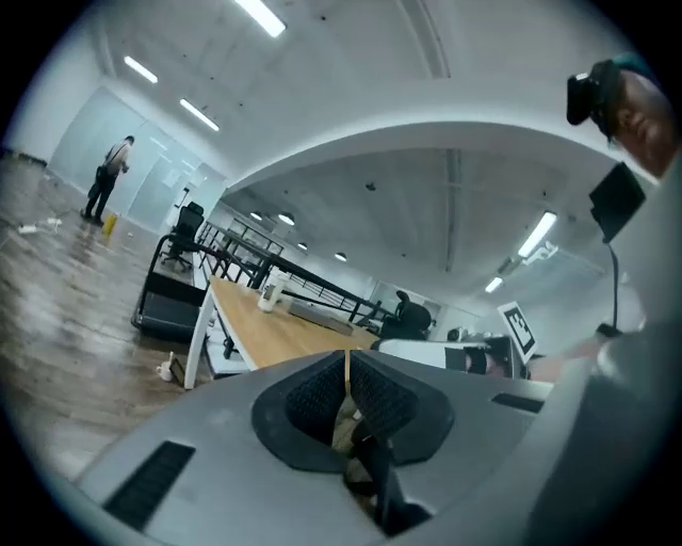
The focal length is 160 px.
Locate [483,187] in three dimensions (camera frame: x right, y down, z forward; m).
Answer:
(2.219, -1.349, 1.919)

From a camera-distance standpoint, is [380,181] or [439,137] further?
[380,181]

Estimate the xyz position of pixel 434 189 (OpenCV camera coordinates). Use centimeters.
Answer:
(167.2, -152.9, 257.8)

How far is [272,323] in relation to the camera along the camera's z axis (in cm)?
59.3

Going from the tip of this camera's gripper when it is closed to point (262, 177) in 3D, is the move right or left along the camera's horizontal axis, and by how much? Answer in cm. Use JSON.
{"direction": "left", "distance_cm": 150.5}

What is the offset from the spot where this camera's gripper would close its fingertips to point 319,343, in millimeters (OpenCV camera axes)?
(-110, 243, 513)

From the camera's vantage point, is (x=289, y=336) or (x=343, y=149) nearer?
(x=289, y=336)

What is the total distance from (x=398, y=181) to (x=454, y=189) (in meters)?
1.08

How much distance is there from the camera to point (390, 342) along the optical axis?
0.421 ft

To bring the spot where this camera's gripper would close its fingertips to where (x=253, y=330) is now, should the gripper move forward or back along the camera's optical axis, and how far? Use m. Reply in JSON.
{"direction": "forward", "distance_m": 0.354}

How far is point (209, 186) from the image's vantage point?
3477 mm

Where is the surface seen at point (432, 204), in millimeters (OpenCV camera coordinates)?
(1819, -1394, 2955)

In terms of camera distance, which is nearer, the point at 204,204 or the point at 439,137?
the point at 439,137

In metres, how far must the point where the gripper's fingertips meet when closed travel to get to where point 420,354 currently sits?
0.06

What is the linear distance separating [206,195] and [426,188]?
5571 mm

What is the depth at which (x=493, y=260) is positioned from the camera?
3303 mm

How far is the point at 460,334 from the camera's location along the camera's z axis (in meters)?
0.17

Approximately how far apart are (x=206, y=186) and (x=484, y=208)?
6.65 meters

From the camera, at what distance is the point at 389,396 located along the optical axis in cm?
6.9

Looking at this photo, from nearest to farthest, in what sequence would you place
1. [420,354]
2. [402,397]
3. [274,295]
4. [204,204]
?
[402,397] < [420,354] < [274,295] < [204,204]

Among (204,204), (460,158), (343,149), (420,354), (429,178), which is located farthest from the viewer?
(204,204)

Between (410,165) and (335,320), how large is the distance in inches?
112.25

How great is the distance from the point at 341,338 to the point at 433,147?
141.0 cm

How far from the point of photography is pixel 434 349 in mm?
118

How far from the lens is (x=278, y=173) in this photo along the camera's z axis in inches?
86.62

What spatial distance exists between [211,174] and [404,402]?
5777 millimetres

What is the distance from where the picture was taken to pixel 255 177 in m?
2.66
